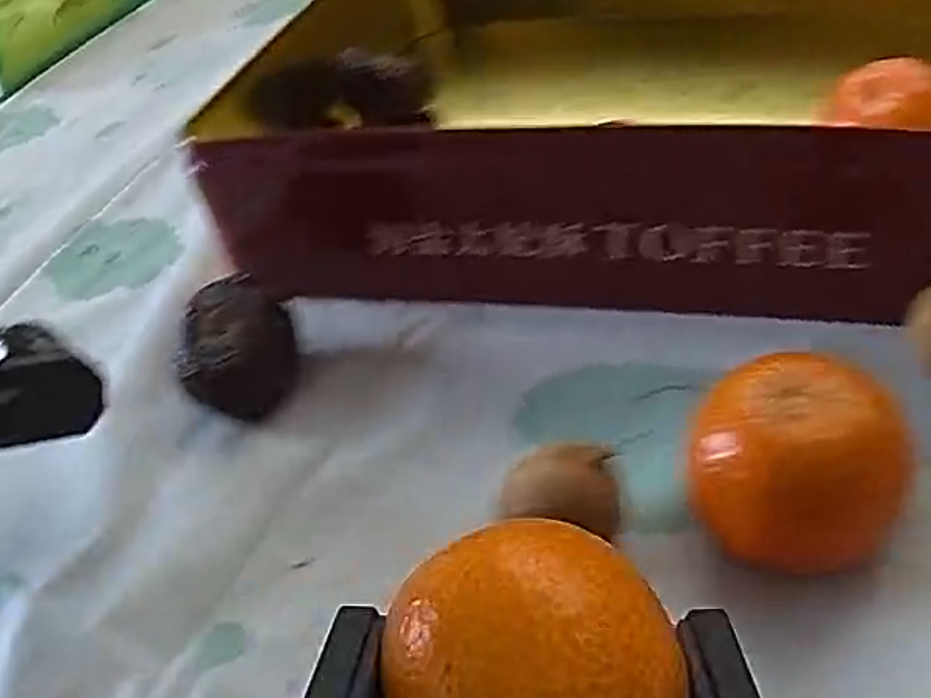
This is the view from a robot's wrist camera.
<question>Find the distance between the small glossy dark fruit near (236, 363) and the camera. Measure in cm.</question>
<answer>22.2 cm</answer>
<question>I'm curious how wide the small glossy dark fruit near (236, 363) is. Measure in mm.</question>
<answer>32 mm</answer>
